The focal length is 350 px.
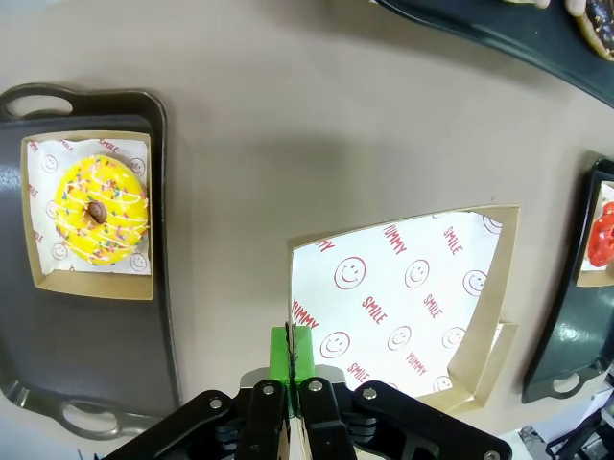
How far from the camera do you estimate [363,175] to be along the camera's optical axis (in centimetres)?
32.0

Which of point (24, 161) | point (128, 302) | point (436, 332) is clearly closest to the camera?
point (436, 332)

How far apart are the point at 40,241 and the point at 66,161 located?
3.32 inches

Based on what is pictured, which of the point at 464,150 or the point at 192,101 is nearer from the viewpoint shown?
the point at 192,101

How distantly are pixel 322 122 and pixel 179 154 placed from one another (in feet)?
0.432

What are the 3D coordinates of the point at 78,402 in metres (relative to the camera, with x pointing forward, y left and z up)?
(0.355, 0.294, -0.220)

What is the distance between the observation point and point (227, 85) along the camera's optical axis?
28.1 centimetres

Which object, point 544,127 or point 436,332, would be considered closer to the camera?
point 436,332

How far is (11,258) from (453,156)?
1.610ft

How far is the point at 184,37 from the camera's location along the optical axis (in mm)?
262

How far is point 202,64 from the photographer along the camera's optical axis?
0.893 feet

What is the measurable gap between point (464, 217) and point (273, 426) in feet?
0.445

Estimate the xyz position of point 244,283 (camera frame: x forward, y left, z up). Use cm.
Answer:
(33.6, 5.6, -4.6)

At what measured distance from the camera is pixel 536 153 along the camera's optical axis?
0.336 m

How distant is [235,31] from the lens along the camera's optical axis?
26.7 cm

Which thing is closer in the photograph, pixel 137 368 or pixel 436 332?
pixel 436 332

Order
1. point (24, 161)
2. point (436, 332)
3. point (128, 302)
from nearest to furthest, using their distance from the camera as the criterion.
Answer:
point (436, 332) < point (24, 161) < point (128, 302)

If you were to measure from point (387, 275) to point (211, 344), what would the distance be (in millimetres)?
256

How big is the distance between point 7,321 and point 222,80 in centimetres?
38.3

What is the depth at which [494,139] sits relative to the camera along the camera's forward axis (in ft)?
1.066

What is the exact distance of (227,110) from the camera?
288mm

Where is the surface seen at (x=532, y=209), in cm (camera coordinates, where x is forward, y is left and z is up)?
(35.7, -28.1, 3.3)

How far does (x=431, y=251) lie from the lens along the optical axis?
0.162 metres
